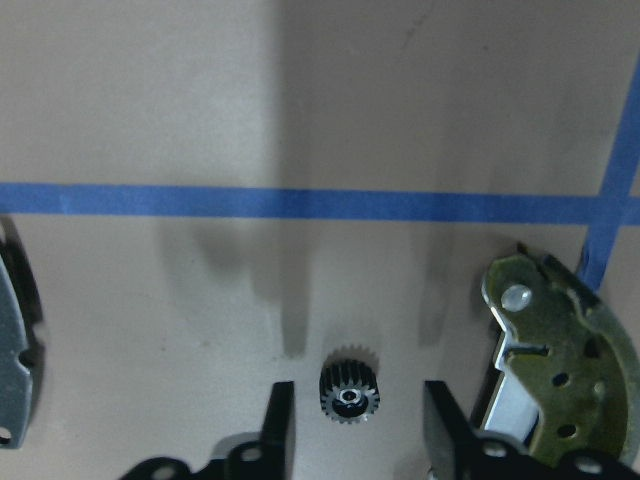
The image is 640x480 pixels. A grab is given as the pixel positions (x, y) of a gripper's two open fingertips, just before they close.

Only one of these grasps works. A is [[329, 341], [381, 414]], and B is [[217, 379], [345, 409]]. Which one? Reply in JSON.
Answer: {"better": "A", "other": "finger_hits_object"}

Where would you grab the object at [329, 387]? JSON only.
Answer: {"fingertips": [[298, 430], [395, 342]]}

